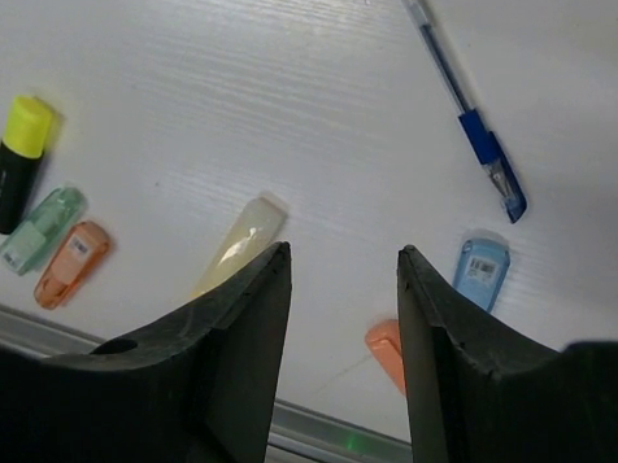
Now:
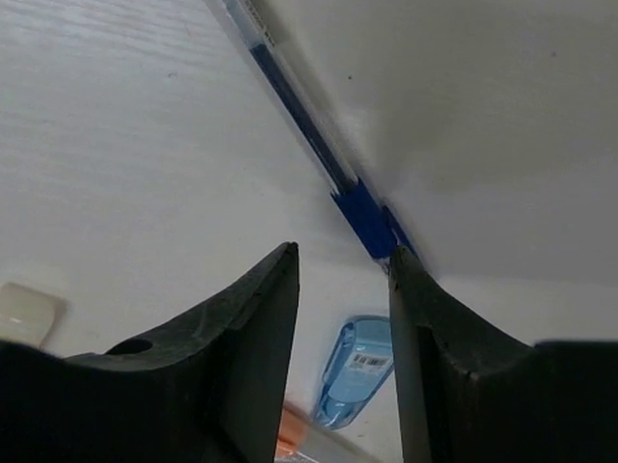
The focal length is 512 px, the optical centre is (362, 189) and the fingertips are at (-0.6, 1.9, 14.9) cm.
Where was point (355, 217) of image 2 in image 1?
[472, 132]
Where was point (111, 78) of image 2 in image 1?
[351, 51]
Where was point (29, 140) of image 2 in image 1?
[303, 89]
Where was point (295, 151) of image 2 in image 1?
[439, 90]
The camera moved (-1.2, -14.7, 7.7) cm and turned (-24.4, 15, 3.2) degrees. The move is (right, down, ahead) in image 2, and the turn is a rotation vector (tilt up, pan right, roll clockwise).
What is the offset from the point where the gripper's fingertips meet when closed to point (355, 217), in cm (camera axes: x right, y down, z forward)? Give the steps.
Match in image 1: (472, 132)
Lens distortion: small
Without the rotation = (472, 132) rotated by (24.4, -15, -3.2) degrees = (330, -116)
Parallax in y = -116 - 217 = -333 px
Pixels from centre = -116 - 189 = -305 px
Depth = (focal length · move down - pixels from centre · move ahead) / parallax = (512 · (-14.7) - (-305) · 7.7) / (-333) = (-7526.4 - (-2348.5)) / (-333) = -5177.9 / (-333) = 15.5 cm
Right of the camera = (x - centre x) · depth / focal length = (355 - 362) · 15.5 / 512 = -0.2 cm
Down from the camera = (y - centre y) · depth / focal length = (217 - 189) · 15.5 / 512 = 0.8 cm
From the fingertips = (right, down, depth) - fingertips = (-0.2, 0.8, 15.5) - (-0.6, 1.9, 14.9) = (0.4, -1.1, 0.6) cm
Is that point where the fingertips would close? maybe
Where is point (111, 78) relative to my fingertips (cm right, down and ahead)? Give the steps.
Match in image 1: (351, 51)
Lens distortion: small
Without the rotation = (351, 51) rotated by (24.4, -15, -3.2) degrees = (172, -244)
Parallax in y = -244 - 78 = -322 px
Pixels from centre = -244 - 189 = -433 px
Depth = (focal length · move down - pixels from centre · move ahead) / parallax = (512 · (-14.7) - (-433) · 7.7) / (-322) = (-7526.4 - (-3334.1)) / (-322) = -4192.3 / (-322) = 13.0 cm
Right of the camera = (x - centre x) · depth / focal length = (111 - 362) · 13.0 / 512 = -6.4 cm
Down from the camera = (y - centre y) · depth / focal length = (78 - 189) · 13.0 / 512 = -2.8 cm
From the fingertips = (right, down, depth) - fingertips = (-6.4, -2.8, 13.0) - (-0.6, 1.9, 14.9) = (-5.8, -4.7, -1.9) cm
Is that point where the fingertips would close? no
